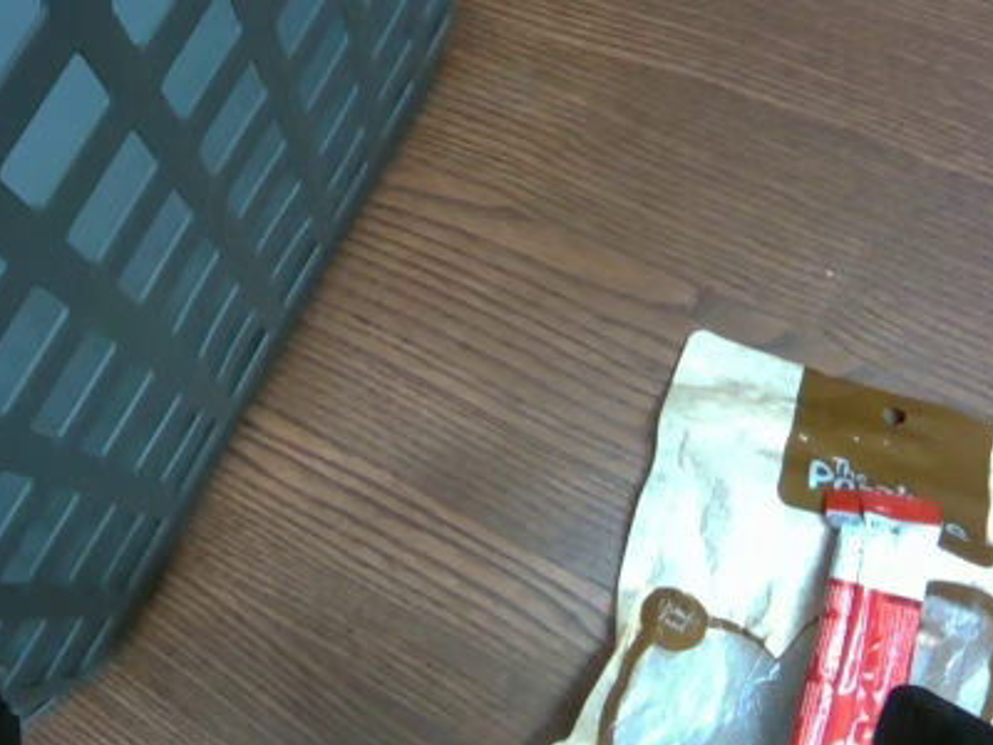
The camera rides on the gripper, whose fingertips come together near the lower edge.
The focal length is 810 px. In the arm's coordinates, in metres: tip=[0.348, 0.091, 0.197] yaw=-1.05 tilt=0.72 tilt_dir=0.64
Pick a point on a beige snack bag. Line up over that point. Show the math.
Beige snack bag: pixel (778, 433)
Spot straight below the gripper: (478, 685)
Error right in the image ≈ 0.110 m
Error up in the image ≈ 0.090 m
Image right, in the arm's axes = (cos(yaw), sin(yaw)) = (cos(-1.05), sin(-1.05)) = (0.498, -0.867)
Image up, in the arm's axes = (-sin(yaw), cos(yaw)) = (0.867, 0.498)
Move = error right × image right + error up × image up = 0.110 × (0.498, -0.867) + 0.090 × (0.867, 0.498) = (0.133, -0.051) m
Target = tip + move = (0.348, 0.091) + (0.133, -0.051) = (0.481, 0.040) m
Distance to move = √(0.133² + (-0.051)²) = 0.142 m
Lined up before moving (within 0.02 m)? 0.142 ≥ 0.02, so no
